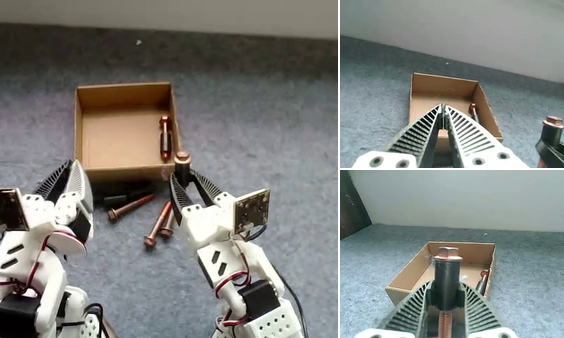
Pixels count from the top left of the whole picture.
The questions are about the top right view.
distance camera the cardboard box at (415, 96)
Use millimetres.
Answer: ~342 mm.
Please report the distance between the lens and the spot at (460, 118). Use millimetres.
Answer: ~108 mm.
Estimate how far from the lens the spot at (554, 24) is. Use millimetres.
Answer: ~457 mm.
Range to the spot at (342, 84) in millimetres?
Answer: ~320 mm.
